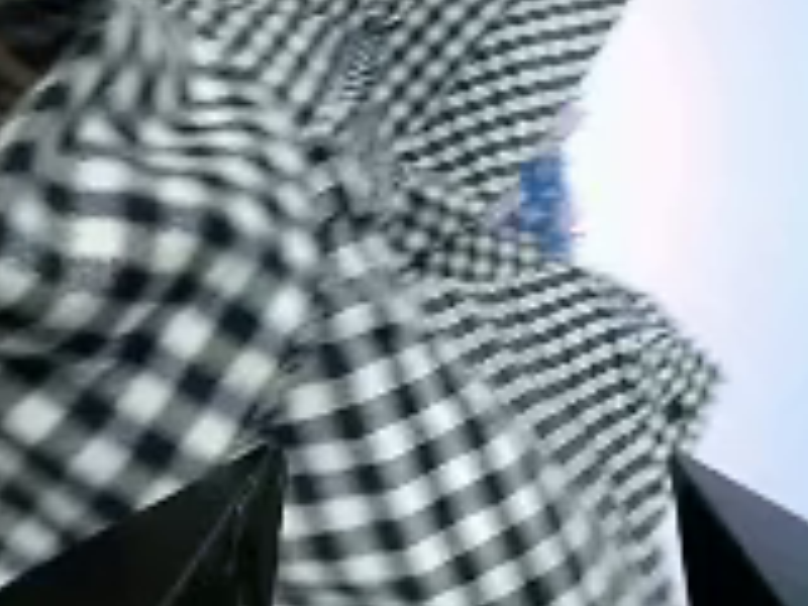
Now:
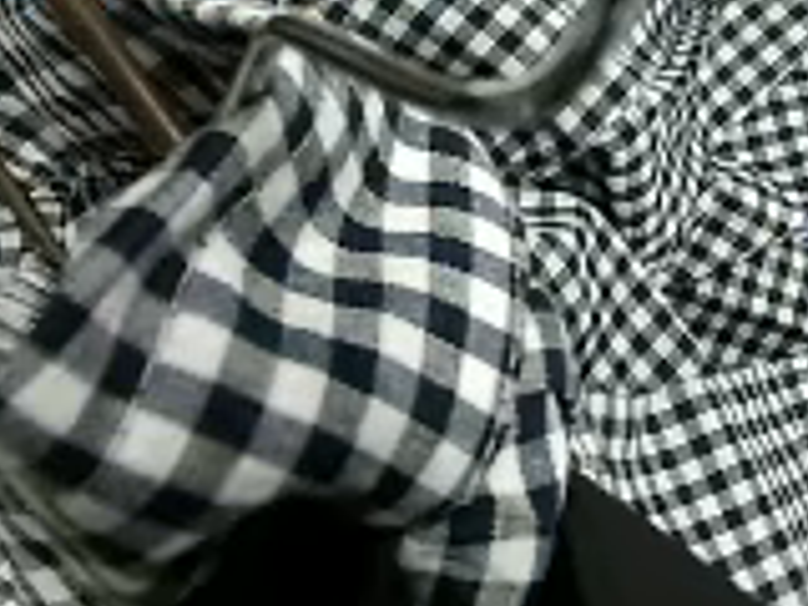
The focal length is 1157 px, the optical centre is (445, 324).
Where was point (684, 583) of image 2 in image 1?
on the gripper
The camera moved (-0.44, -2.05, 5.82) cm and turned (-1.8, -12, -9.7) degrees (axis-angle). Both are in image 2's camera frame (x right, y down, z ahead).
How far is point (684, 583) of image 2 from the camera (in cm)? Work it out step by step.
In image 1: it moves with the camera, so can't triangulate
Depth by eye ~ 11.0 cm
